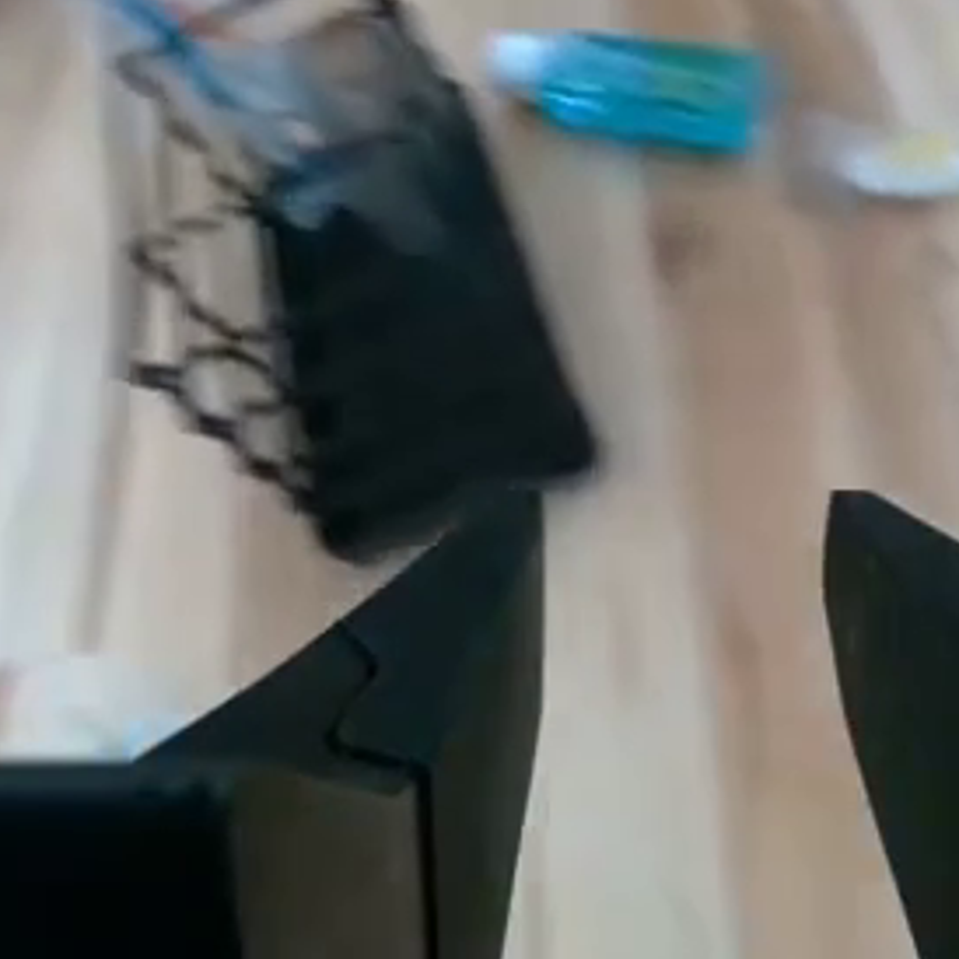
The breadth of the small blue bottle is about 3.2cm.
